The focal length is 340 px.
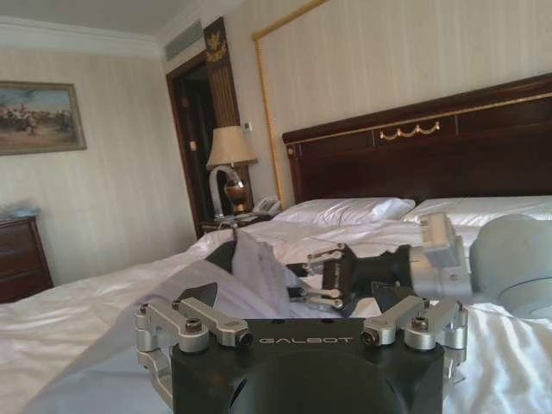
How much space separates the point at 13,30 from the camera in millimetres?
2885

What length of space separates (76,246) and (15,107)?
131.7 cm

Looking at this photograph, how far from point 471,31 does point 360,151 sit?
84.1 cm

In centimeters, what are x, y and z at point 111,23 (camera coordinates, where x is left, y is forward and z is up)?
(159.4, 322.7, 180.2)

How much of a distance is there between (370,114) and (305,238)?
1048 mm

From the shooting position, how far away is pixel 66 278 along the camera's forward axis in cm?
318.1

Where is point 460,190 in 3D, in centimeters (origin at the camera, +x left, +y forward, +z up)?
(-97.4, 180.6, 11.4)

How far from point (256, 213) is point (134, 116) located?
1949mm

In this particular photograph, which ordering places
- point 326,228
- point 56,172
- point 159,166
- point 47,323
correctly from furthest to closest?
point 159,166, point 56,172, point 326,228, point 47,323

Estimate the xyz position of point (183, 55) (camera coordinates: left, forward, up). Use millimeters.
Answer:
(968, 3455, 1596)

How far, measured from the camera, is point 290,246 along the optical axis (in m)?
1.399

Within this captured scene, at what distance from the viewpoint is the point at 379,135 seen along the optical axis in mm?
2062

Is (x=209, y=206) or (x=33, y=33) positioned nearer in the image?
(x=33, y=33)

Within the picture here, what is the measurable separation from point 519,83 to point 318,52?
123.4 cm

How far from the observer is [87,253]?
129.93 inches

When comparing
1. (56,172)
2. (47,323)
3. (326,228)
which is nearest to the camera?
(47,323)

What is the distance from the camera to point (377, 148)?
2.097 meters

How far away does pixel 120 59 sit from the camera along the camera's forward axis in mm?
3471

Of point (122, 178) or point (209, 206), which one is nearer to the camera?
point (122, 178)

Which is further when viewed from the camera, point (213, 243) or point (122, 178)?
point (122, 178)

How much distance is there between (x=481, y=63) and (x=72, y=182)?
3362 millimetres

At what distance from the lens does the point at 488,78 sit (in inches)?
64.64

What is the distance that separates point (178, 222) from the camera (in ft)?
12.935
